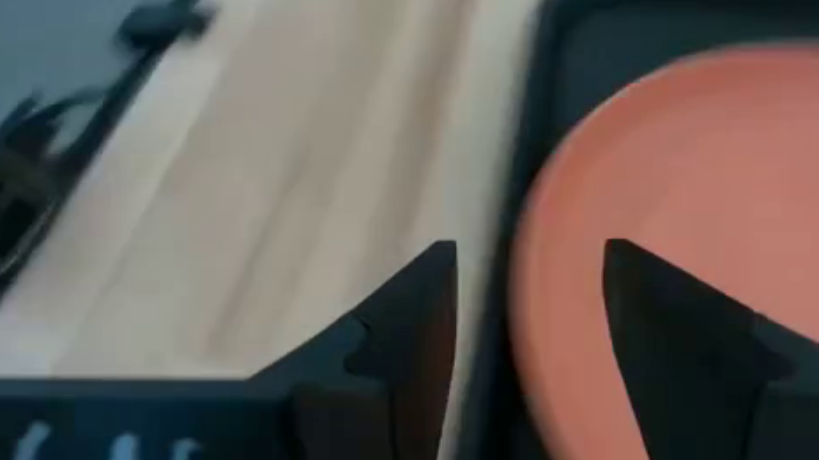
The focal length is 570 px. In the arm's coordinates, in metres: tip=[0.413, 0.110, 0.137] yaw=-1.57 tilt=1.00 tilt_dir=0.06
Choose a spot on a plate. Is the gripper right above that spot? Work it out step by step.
Plate: at (789, 232)
Going straight down, the gripper lands at: (534, 406)
Error right in the picture ≈ 0.114 m
Error up in the picture ≈ 0.074 m
Picture right, in the arm's axes = (cos(yaw), sin(yaw)) = (cos(-1.57), sin(-1.57)) = (0.001, -1.000)
Picture up, in the arm's axes = (-sin(yaw), cos(yaw)) = (1.000, 0.001)
Move = error right · picture right + error up · picture up = 0.114 · (0.001, -1.000) + 0.074 · (1.000, 0.001) = (0.074, -0.114) m
New position = tip + move = (0.413, 0.110) + (0.074, -0.114) = (0.487, -0.004) m
Length of the move = √(0.074² + (-0.114)²) = 0.136 m
Lined up (within 0.02 m)? 0.136 ≥ 0.02, so no
